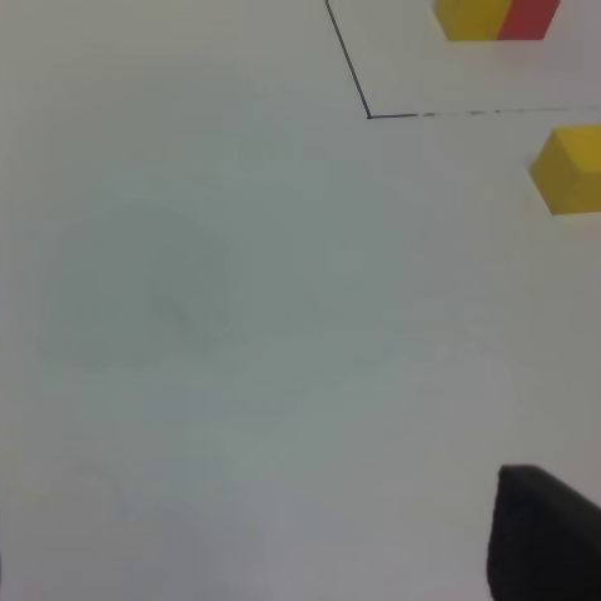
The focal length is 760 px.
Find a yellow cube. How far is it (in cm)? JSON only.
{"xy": [576, 168], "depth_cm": 46.4}
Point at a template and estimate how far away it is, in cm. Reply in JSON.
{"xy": [423, 82], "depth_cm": 55.9}
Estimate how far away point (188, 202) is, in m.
0.487
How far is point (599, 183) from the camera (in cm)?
46.8
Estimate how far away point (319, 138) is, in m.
0.523
